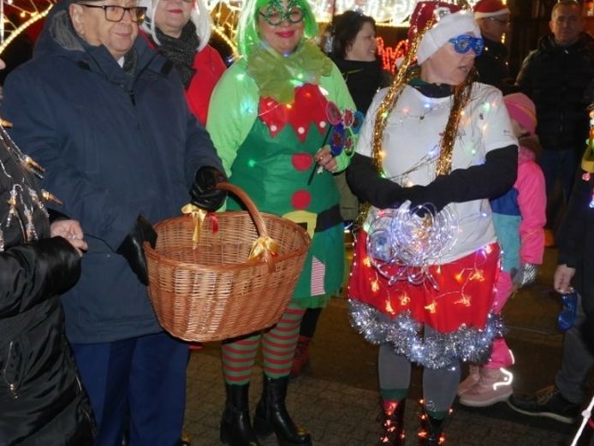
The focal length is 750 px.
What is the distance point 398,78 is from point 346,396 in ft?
6.30

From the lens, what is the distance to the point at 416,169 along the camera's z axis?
3.25m

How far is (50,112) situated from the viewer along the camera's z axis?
259 cm

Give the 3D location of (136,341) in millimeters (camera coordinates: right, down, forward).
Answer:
(-642, 476, 2978)

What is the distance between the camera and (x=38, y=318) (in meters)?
2.19

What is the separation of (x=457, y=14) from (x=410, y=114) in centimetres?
46

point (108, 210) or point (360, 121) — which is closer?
point (108, 210)

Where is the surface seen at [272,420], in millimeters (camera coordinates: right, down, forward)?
(-125, 995, 3804)

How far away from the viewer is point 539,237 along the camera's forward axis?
4199mm

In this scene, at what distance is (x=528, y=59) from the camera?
7.60 m

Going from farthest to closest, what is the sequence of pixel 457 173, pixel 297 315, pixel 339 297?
pixel 339 297
pixel 297 315
pixel 457 173

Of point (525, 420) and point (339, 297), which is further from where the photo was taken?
point (339, 297)

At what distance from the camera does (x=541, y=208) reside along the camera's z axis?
13.8ft

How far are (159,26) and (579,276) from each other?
7.82 ft

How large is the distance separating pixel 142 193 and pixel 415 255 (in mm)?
1185

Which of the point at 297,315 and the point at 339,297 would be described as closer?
the point at 297,315

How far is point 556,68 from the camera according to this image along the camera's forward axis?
24.0ft

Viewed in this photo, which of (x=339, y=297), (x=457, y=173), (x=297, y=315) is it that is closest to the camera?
(x=457, y=173)

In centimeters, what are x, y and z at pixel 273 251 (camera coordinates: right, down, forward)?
(-8, 10, 262)

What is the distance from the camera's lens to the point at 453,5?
3.28 metres

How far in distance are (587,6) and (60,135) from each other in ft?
114

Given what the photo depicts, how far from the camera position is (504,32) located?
6238mm

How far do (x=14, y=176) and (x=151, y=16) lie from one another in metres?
1.77
